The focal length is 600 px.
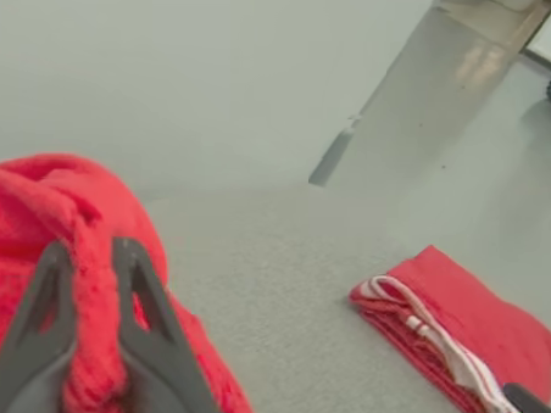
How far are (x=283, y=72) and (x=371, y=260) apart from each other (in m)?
0.42

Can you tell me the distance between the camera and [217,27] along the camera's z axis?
33.61 inches

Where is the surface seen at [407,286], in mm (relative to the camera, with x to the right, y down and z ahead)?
(119, 77, 631)

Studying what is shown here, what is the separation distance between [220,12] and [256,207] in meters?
0.30

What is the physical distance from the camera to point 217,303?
0.51m

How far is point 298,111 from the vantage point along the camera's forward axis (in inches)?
45.11

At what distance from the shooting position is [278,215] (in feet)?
2.35

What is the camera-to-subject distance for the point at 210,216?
25.03 inches

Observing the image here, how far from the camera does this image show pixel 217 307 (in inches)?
20.01

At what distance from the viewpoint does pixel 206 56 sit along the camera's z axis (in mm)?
876

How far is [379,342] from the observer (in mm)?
593

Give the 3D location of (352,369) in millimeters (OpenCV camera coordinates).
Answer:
(61, 136, 535)

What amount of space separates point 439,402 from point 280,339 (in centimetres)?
14.9

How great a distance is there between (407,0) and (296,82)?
237mm

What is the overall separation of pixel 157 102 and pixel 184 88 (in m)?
0.05

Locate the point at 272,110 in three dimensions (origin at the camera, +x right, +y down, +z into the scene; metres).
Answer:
(-0.008, -0.167, 1.090)

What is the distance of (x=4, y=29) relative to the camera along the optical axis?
0.61m
